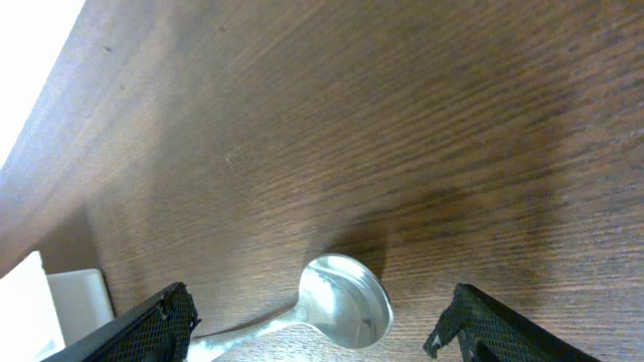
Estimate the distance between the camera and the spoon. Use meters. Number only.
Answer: 0.133
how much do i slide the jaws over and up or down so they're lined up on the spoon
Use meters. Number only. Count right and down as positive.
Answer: [0.010, 0.031]
